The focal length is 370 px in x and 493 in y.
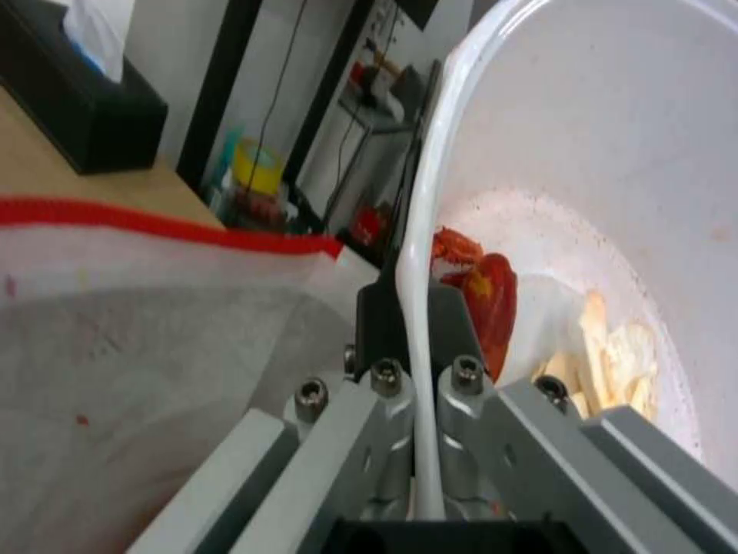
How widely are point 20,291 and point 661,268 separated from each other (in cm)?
56.1

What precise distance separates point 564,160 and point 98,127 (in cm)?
59.3

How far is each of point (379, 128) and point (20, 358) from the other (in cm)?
154.9

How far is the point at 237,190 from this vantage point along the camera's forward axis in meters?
0.909

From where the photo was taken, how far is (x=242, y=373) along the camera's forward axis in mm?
507

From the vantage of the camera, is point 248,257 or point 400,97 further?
point 400,97

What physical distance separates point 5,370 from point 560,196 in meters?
0.475

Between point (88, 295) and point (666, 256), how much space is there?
0.544 meters

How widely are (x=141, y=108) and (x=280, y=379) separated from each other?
0.376 metres

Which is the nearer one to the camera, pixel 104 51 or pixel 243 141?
pixel 104 51

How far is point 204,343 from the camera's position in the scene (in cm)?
49.5

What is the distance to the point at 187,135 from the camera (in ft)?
2.669

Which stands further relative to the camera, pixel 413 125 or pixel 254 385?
pixel 413 125

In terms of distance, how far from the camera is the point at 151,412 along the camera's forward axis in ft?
1.316

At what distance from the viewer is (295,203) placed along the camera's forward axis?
4.181 feet

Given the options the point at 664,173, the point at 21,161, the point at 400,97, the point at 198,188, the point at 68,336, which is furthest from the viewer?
the point at 400,97

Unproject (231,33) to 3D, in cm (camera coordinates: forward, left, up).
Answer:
(72.3, 26.9, 35.3)

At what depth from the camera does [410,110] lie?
222.7cm

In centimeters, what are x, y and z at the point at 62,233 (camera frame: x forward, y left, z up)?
(45.7, 38.0, 3.8)

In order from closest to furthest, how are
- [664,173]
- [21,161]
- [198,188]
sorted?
[664,173], [21,161], [198,188]

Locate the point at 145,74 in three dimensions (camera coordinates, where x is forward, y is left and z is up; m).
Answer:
(0.718, 0.436, 0.292)

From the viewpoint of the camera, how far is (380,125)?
1.763 meters

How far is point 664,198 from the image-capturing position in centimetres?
18.6
